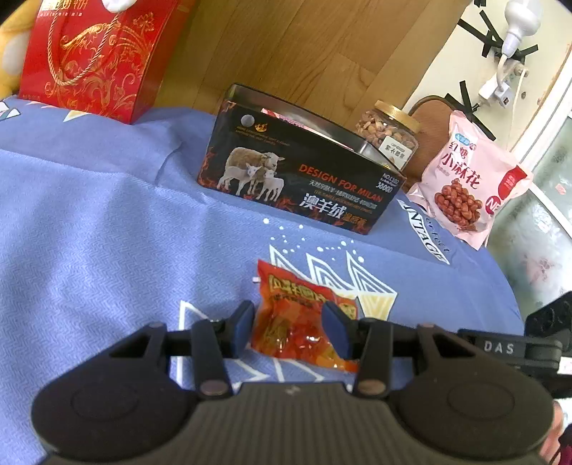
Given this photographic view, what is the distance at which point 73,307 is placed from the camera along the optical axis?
104mm

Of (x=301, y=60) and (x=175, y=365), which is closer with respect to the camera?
(x=175, y=365)

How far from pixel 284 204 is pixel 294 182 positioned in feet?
0.081

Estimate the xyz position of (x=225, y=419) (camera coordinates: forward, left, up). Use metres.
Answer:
(0.047, 0.014, -0.037)

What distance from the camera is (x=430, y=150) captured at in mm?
482

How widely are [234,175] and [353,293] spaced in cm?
14.6

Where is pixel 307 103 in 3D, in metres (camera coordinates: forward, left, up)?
(0.410, -0.026, 0.244)

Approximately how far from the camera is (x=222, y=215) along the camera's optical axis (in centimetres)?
20.5

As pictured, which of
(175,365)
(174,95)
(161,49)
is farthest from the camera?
(174,95)

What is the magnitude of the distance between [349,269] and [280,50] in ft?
1.128

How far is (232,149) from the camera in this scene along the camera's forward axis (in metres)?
0.211

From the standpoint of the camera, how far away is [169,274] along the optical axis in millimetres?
150

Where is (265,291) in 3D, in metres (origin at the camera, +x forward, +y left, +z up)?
(0.170, 0.017, -0.029)

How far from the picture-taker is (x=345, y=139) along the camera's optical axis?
340 mm

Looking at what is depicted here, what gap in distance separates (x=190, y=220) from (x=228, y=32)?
319mm

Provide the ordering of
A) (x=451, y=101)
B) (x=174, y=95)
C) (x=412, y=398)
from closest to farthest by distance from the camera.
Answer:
(x=412, y=398)
(x=174, y=95)
(x=451, y=101)

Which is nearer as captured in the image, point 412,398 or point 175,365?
point 412,398

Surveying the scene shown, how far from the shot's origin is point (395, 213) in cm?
41.0

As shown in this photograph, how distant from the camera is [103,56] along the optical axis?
0.601ft

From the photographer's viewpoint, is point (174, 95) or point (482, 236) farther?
point (482, 236)

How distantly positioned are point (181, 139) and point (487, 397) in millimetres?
319

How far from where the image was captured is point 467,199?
0.451 meters

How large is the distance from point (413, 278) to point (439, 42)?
43.7 centimetres
